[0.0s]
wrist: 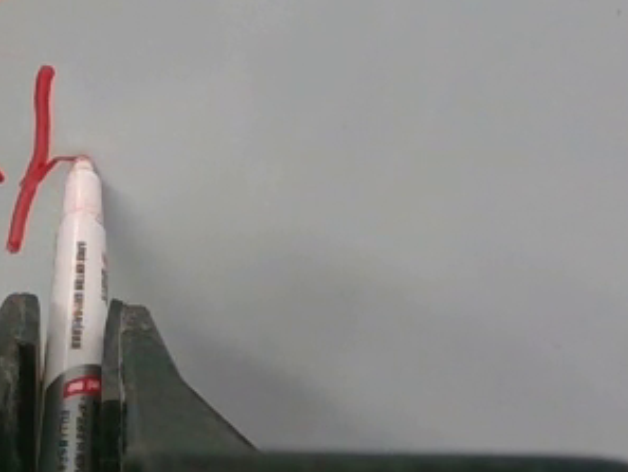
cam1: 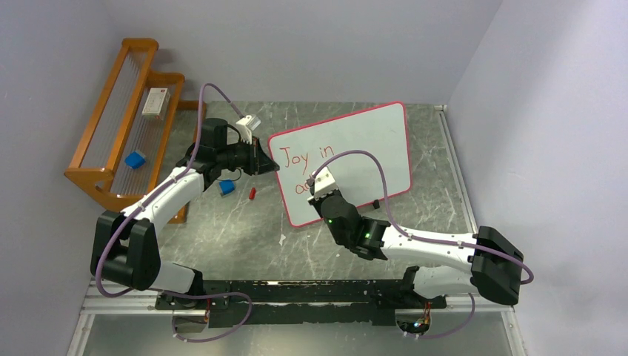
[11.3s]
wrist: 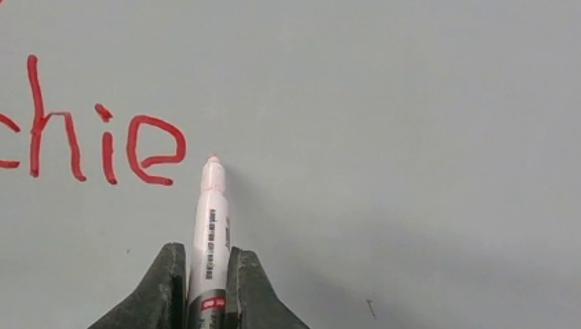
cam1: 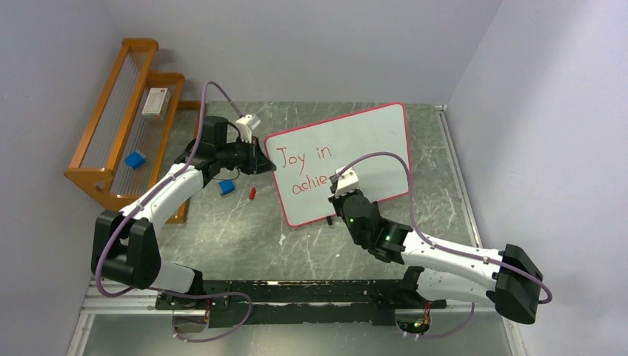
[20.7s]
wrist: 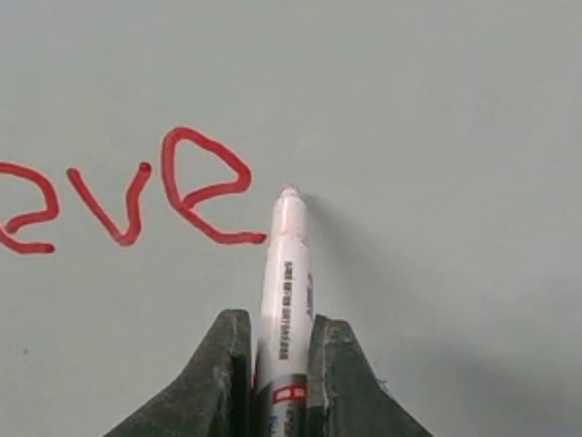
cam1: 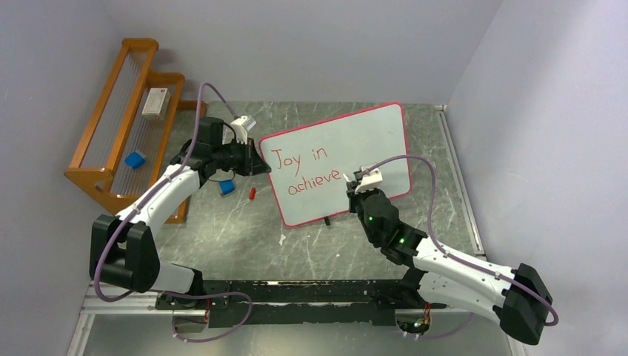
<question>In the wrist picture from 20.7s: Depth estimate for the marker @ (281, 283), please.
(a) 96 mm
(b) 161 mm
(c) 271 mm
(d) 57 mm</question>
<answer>b</answer>
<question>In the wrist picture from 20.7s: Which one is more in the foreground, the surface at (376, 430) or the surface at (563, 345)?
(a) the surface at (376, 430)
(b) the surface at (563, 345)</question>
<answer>a</answer>
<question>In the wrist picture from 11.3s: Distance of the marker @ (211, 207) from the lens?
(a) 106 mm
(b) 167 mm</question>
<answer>b</answer>
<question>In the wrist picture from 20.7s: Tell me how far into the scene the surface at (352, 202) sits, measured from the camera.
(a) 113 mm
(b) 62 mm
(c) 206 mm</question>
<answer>c</answer>
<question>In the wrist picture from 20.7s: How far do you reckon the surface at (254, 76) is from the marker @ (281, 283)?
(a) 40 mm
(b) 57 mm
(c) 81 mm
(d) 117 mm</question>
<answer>b</answer>
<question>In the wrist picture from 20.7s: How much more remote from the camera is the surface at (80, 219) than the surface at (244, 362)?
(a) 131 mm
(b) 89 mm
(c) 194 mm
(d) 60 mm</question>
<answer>b</answer>
